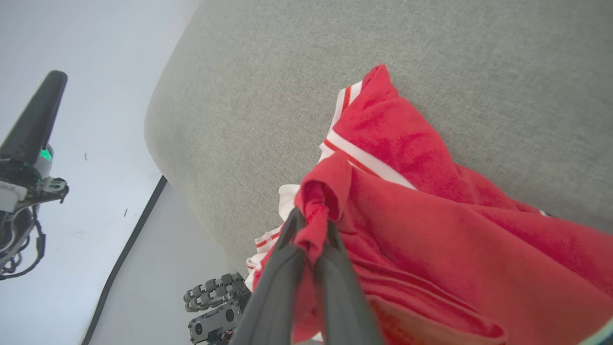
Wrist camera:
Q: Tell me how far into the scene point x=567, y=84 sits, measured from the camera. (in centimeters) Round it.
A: 13
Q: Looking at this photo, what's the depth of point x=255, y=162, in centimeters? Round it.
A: 25
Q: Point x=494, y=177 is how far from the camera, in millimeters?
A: 138
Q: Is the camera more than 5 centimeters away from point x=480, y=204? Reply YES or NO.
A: YES.
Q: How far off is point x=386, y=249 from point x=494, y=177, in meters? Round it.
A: 0.08
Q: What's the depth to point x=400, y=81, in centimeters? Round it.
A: 18
